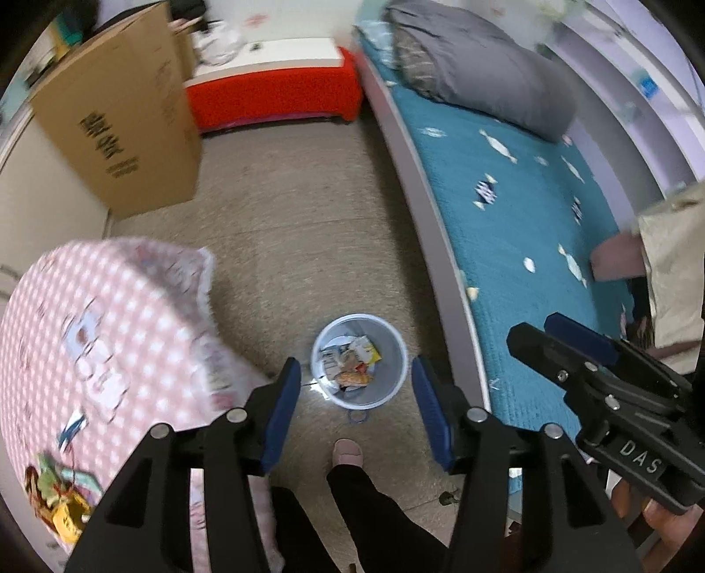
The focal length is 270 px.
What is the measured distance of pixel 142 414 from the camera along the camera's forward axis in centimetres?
18.2

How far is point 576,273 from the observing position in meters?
0.699

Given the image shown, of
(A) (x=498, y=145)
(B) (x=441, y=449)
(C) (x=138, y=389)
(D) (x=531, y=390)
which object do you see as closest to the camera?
(B) (x=441, y=449)

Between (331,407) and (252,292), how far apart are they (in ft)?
1.607

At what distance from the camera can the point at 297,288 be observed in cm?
96.4

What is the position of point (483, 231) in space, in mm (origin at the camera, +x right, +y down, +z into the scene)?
(342, -169, 650)

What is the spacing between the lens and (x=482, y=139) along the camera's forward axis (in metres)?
0.780

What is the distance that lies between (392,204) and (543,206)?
0.636 meters

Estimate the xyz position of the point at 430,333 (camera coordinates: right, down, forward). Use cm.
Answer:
(28.9, 14.4, 100.5)

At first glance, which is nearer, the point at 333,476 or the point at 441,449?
the point at 441,449

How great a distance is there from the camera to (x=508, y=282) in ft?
2.039

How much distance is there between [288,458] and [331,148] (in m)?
1.322

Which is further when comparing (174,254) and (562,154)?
(562,154)

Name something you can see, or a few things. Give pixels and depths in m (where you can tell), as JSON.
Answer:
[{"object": "cardboard box", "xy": [119, 119]}, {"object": "teal cover", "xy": [520, 229], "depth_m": 0.685}, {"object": "pink checked cloth", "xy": [88, 335]}, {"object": "pale blue bin", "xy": [358, 360], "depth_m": 0.876}, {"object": "red low bench", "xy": [273, 88], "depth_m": 0.885}]

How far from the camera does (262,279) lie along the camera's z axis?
37.27 inches

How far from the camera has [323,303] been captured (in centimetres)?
96.6

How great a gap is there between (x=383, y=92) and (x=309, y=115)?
0.449 meters

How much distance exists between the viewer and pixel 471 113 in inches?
32.26
